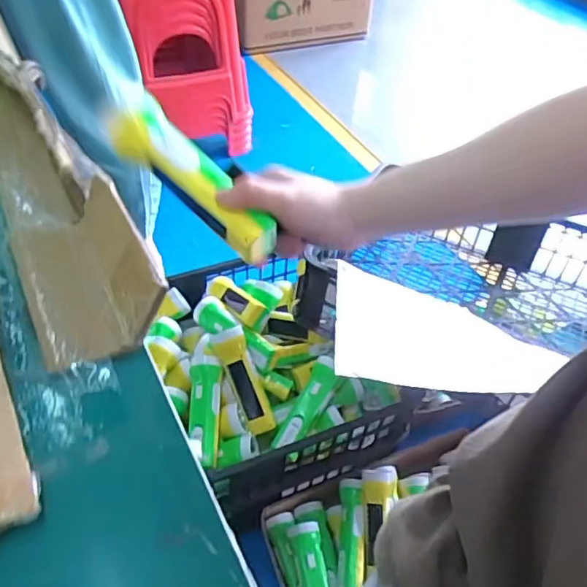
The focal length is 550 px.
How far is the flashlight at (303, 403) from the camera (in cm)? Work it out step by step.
Edge pixels: (329, 355), (278, 448)
Actual size ~ 16.4 cm
Apparent size = sqrt((329 - 278)**2 + (448 - 355)**2) = 106 px
Depth = focal length * actual size / apparent size = 550 * 16.4 / 106 = 85.1 cm
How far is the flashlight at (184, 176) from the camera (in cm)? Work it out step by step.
Edge pixels: (117, 108), (266, 258)
Actual size ~ 16.8 cm
Apparent size = sqrt((266 - 117)**2 + (258 - 108)**2) = 211 px
Depth = focal length * actual size / apparent size = 550 * 16.8 / 211 = 43.8 cm
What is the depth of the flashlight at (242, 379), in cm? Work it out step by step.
Edge pixels: (223, 330), (262, 434)
Actual size ~ 17.2 cm
Apparent size = sqrt((262 - 223)**2 + (434 - 330)**2) = 111 px
Depth = focal length * actual size / apparent size = 550 * 17.2 / 111 = 85.2 cm
